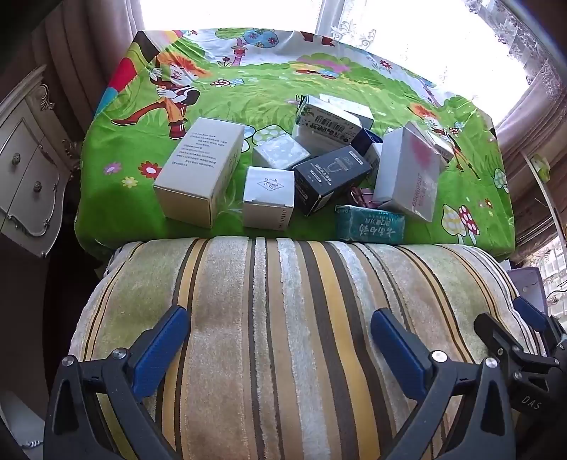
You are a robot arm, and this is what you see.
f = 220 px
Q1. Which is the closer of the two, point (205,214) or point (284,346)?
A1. point (284,346)

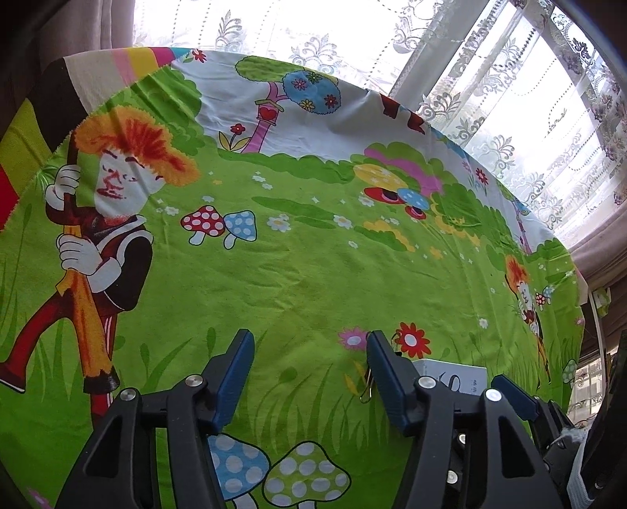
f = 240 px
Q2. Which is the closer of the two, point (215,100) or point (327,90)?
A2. point (215,100)

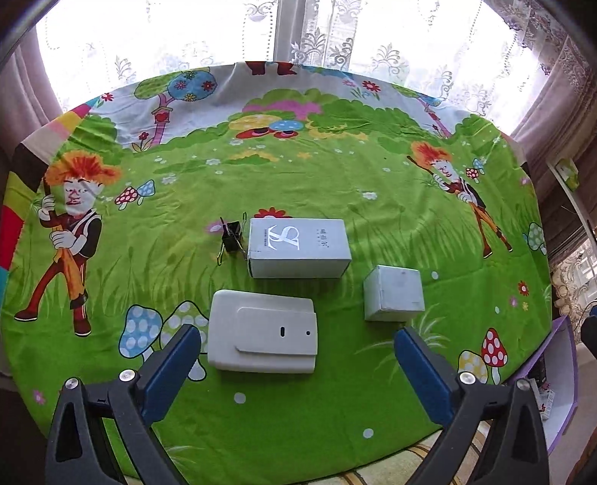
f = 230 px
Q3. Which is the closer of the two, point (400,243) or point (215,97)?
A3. point (400,243)

